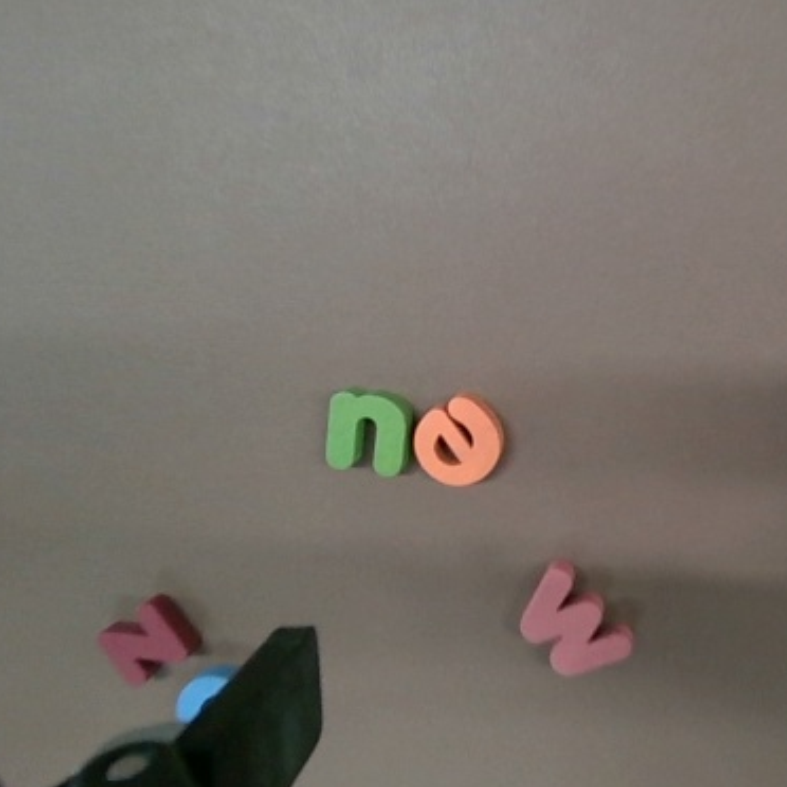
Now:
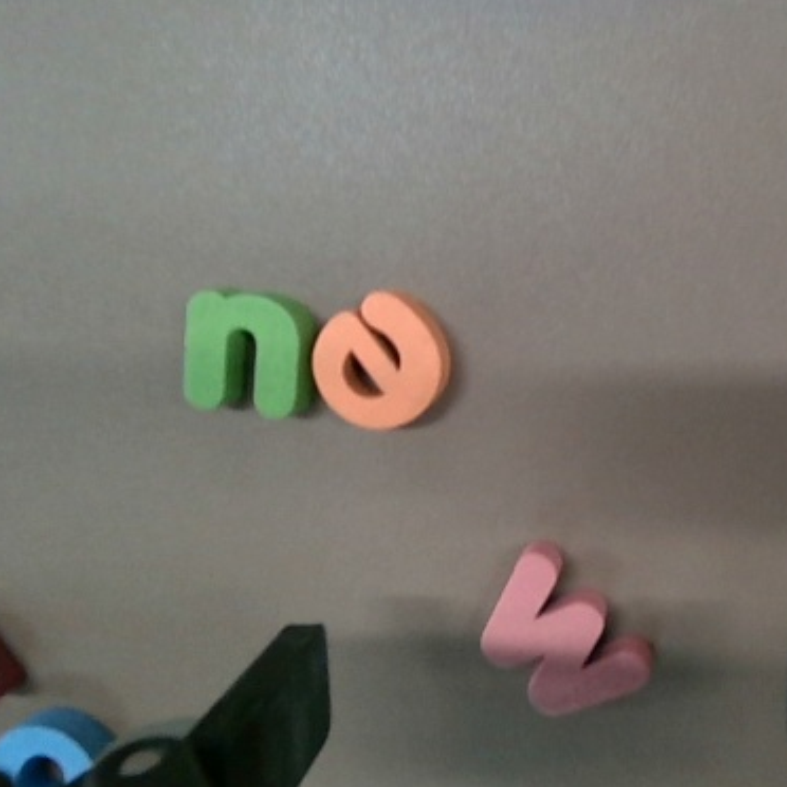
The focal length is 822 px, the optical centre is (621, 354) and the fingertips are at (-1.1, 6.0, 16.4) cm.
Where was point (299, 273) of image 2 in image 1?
[405, 379]
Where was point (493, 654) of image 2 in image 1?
[528, 635]
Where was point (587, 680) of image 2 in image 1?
[590, 652]
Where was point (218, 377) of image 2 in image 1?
[349, 449]
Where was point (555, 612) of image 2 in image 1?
[569, 607]
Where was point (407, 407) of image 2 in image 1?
[476, 471]
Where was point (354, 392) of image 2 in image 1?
[441, 461]
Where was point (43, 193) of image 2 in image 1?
[231, 317]
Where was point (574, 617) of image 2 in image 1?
[582, 611]
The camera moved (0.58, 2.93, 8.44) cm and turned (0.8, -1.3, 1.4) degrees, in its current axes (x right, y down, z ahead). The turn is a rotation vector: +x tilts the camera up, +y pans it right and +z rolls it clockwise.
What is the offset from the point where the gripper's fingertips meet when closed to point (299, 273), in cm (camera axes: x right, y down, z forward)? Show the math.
Match in image 1: (405, 379)
Lens distortion: small
Corrected for the turn = (405, 379) rotated by (-0.8, 1.3, -1.4) degrees = (426, 395)
Shift in x = 426 - 299 = 127 px
Pixels from centre = 426 - 621 = -195 px
Depth = (focal length · move right - pixels from centre · move ahead) / shift = (822 · 0.58 - (-195) · 8.44) / 127 = (476.76 - (-1645.8)) / 127 = 2122.56 / 127 = 16.7 cm
Right of the camera = (x - centre x) · depth / focal length = (299 - 621) · 16.7 / 822 = -6.5 cm
Down from the camera = (y - centre y) · depth / focal length = (273 - 354) · 16.7 / 822 = -1.6 cm
From the fingertips = (right, down, depth) - fingertips = (-6.5, -1.6, 16.7) - (-1.1, 6.0, 16.4) = (-5.4, -7.6, 0.3) cm
Between the fingers? no
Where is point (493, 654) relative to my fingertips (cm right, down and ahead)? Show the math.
Match in image 1: (528, 635)
Lens distortion: small
Corrected for the turn = (528, 635) rotated by (-0.8, 1.3, -1.4) degrees = (553, 649)
Shift in x = 553 - 493 = 60 px
Pixels from centre = 553 - 621 = -68 px
Depth = (focal length · move right - pixels from centre · move ahead) / shift = (822 · 0.58 - (-68) · 8.44) / 60 = (476.76 - (-573.92)) / 60 = 1050.68 / 60 = 17.5 cm
Right of the camera = (x - centre x) · depth / focal length = (493 - 621) · 17.5 / 822 = -2.7 cm
Down from the camera = (y - centre y) · depth / focal length = (654 - 354) · 17.5 / 822 = 6.4 cm
From the fingertips = (right, down, depth) - fingertips = (-2.7, 6.4, 17.5) - (-1.1, 6.0, 16.4) = (-1.6, 0.4, 1.1) cm
Between the fingers? maybe
